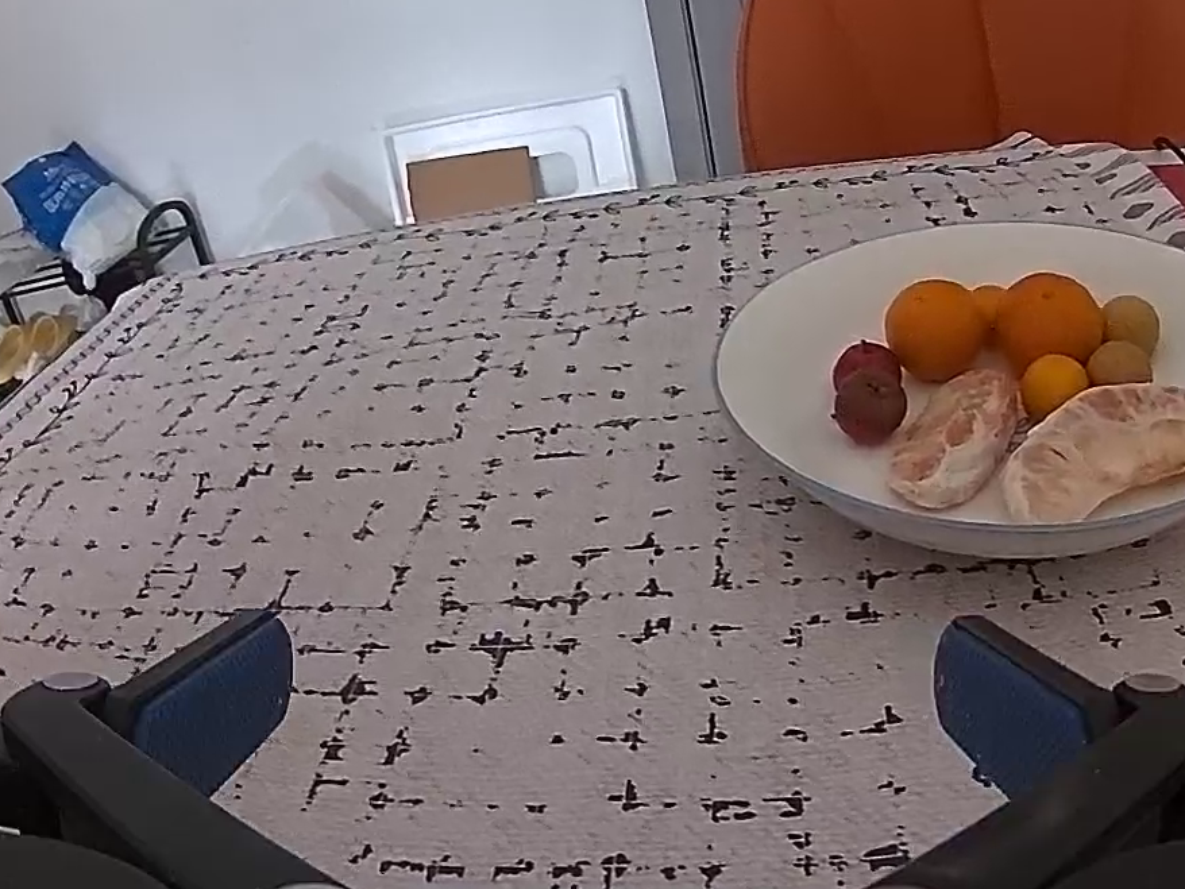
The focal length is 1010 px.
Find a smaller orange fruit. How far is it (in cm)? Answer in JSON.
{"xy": [934, 325], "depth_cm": 35.4}
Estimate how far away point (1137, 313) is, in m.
0.337
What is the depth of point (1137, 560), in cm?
26.8
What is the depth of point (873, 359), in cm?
35.4
